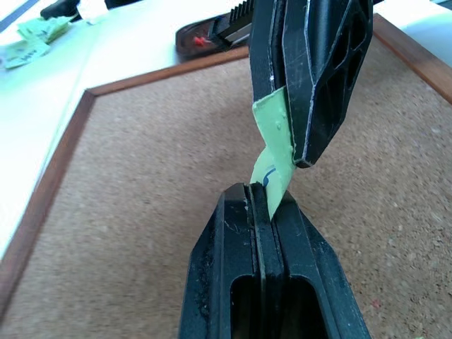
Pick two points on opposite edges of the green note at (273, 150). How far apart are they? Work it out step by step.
True size: about 3.2 cm
Endpoints: (271, 217), (275, 91)
Size in the image = sqrt((275 - 271)^2 + (217 - 91)^2) = 126 px
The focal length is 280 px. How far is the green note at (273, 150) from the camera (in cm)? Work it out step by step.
Depth = focal length * true size / size in the image = 280 * 3.2 / 126 = 7.1 cm
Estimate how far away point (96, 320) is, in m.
0.130
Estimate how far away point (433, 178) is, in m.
0.137
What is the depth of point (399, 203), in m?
0.133
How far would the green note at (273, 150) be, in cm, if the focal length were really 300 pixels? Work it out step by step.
Depth = focal length * true size / size in the image = 300 * 3.2 / 126 = 7.6 cm
